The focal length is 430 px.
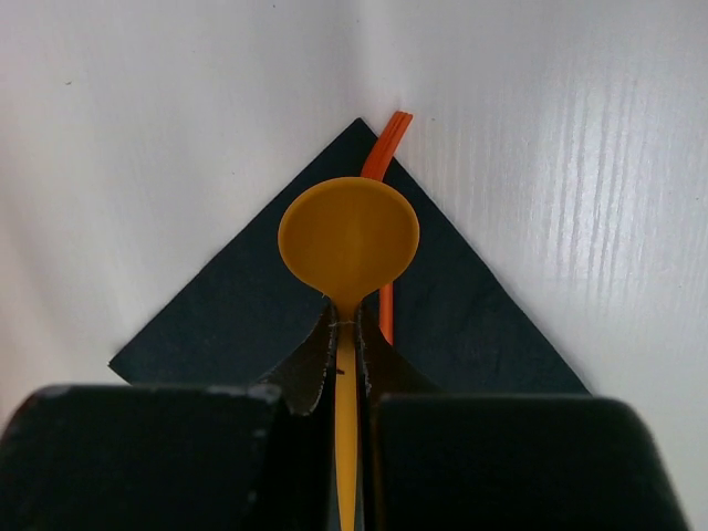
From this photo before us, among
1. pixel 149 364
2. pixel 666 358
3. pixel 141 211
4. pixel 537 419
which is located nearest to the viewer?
pixel 537 419

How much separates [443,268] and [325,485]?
0.134m

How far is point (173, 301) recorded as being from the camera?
0.223m

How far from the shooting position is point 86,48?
0.183 metres

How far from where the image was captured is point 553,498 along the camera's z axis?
29mm

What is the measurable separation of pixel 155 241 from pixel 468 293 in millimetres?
152

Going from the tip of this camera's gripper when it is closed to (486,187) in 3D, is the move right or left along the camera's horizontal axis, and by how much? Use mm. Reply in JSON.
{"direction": "right", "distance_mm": 55}

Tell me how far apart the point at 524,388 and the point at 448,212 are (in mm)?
92

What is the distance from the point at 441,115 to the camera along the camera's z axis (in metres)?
0.167

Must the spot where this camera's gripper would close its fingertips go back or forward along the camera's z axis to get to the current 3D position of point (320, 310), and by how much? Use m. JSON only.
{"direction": "forward", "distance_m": 0.059}

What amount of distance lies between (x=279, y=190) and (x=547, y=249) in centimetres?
11.6

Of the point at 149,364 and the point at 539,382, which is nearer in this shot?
the point at 539,382

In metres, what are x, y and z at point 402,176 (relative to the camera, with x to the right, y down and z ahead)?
(0.019, -0.036, 0.177)

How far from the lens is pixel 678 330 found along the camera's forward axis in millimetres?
179

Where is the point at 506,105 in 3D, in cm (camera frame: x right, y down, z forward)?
(5.6, -6.0, 16.1)

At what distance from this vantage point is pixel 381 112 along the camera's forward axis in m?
0.170

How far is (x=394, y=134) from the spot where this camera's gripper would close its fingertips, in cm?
7.3

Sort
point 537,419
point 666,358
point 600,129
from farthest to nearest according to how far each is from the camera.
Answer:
point 666,358 → point 600,129 → point 537,419

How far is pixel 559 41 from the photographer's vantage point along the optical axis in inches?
5.91

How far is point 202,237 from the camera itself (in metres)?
0.206

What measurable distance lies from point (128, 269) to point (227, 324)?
58 mm

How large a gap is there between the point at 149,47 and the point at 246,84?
44 mm

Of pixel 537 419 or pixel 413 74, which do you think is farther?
pixel 413 74

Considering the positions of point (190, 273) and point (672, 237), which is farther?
point (190, 273)

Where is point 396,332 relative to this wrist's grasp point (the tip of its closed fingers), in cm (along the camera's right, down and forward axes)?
(2.2, 1.4, 5.5)

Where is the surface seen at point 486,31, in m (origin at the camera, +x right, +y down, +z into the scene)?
(0.047, -0.083, 0.153)

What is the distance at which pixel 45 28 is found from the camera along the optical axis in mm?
183
